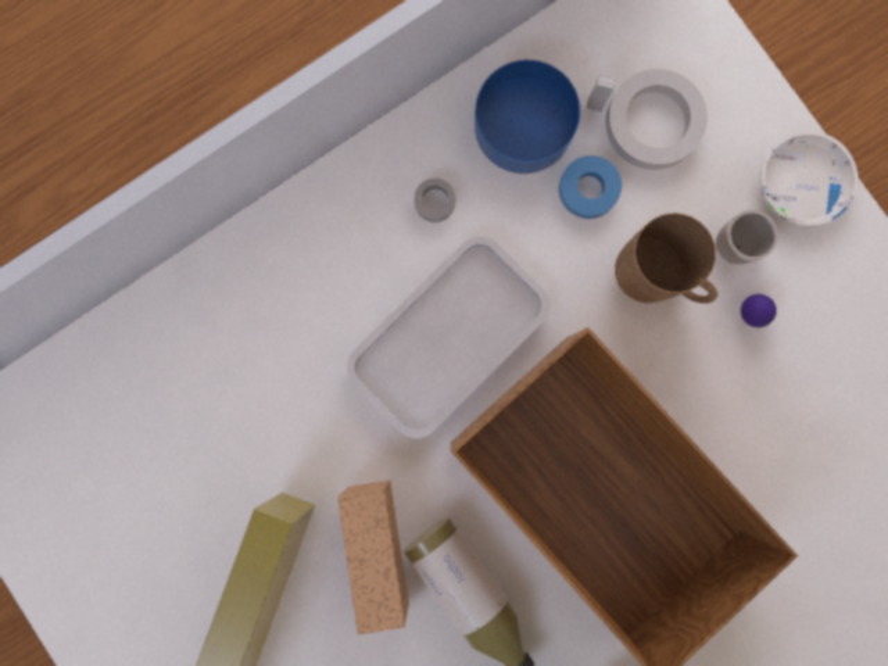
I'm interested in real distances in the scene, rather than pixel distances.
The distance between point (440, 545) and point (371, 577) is 8.2 cm.
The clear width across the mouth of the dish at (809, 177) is 10.4 cm.
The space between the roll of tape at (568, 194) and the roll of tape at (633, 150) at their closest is 2.0 cm.
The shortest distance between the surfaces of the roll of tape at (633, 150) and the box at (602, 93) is 0.6 cm.
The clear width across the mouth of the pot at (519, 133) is 11.8 cm.
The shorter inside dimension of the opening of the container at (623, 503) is 17.7 cm.
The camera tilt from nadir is 4°.
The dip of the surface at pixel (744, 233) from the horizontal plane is 1°.
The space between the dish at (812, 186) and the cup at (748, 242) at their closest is 2.3 cm.
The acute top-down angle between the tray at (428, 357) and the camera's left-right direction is 45°.
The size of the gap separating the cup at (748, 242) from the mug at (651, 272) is 4.2 cm.
